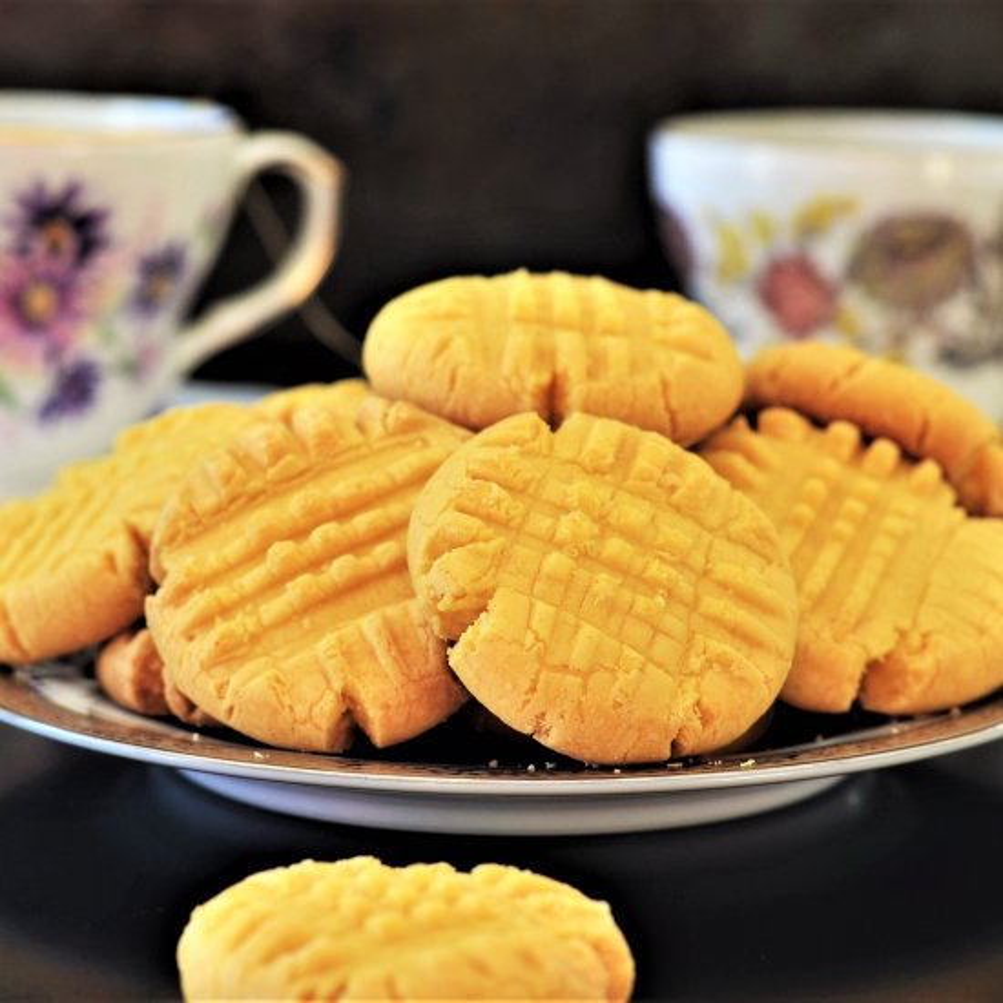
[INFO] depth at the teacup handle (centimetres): 50
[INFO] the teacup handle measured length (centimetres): 5
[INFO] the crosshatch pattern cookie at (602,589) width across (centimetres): 5
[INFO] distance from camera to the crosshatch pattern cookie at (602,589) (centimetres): 34
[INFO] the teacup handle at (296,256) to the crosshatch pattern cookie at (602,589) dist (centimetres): 17
